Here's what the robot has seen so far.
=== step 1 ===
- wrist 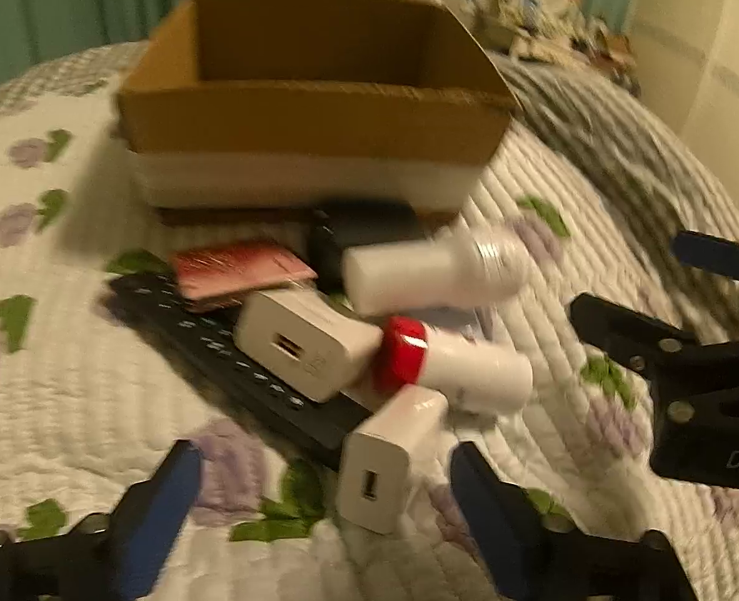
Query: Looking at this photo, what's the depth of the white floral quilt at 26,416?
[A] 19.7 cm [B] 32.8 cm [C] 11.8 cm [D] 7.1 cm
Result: [C]
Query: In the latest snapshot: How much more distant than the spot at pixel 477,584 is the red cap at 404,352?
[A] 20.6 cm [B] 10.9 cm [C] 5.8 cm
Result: [C]
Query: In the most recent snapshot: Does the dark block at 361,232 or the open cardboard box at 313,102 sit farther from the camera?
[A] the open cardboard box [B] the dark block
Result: [B]
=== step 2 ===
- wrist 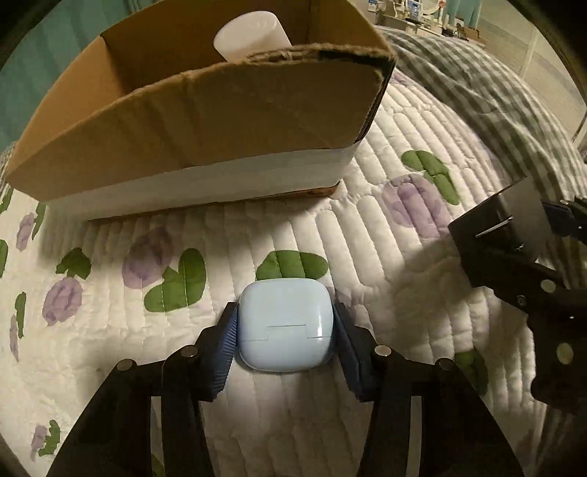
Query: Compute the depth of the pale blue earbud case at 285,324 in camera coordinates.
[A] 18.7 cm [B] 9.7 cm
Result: [B]
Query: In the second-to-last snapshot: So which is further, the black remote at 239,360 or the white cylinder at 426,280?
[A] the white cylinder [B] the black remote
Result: [A]
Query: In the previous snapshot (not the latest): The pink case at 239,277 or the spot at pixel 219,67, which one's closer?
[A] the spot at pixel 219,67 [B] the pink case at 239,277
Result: [B]
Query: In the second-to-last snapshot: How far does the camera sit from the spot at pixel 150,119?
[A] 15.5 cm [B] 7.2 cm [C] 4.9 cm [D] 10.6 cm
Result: [A]
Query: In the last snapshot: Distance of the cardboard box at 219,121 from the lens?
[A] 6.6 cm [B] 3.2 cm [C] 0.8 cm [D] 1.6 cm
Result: [A]
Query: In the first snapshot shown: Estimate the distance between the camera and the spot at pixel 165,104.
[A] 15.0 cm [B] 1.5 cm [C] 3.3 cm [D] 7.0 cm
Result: [A]
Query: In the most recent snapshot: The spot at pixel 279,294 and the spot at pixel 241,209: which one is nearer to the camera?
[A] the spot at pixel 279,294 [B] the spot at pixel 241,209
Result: [A]
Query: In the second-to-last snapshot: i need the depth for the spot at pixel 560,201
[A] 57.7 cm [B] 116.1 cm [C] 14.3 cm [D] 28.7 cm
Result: [D]
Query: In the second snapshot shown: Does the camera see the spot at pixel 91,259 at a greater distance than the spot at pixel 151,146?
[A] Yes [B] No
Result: [A]
